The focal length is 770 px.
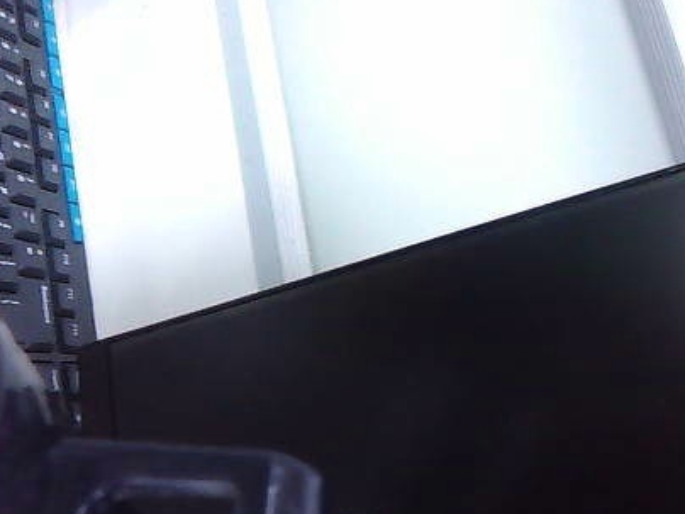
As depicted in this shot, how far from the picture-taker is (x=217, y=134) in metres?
0.54

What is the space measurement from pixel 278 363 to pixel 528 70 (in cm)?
27.7

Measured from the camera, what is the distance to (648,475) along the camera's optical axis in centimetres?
22.7

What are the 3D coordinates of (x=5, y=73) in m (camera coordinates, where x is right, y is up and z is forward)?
(-0.177, 0.097, 0.422)

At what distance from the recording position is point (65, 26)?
611 mm

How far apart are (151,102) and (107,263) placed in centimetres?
12.1

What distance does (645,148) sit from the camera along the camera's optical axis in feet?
1.42

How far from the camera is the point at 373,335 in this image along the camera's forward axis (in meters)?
0.28

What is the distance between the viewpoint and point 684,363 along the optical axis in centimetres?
22.9

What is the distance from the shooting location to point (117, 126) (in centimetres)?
57.6

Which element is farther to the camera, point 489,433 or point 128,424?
point 128,424

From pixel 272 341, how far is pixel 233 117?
0.941ft

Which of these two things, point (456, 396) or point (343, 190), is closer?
point (456, 396)

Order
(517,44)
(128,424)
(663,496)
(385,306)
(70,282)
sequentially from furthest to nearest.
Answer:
(517,44) > (70,282) > (128,424) > (385,306) > (663,496)

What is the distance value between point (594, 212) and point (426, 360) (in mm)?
76

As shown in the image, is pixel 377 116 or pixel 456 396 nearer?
pixel 456 396

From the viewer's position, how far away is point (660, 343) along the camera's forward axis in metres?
0.23

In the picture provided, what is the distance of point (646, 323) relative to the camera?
23.6 centimetres

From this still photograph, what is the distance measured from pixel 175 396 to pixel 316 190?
23.9 cm

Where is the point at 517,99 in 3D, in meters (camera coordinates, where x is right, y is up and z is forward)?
(0.109, 0.098, 0.470)

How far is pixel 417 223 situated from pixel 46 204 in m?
0.21

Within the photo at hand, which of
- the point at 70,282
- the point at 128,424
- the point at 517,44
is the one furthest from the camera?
the point at 517,44

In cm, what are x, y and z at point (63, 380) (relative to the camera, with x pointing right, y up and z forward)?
(-13.6, -6.1, 39.5)
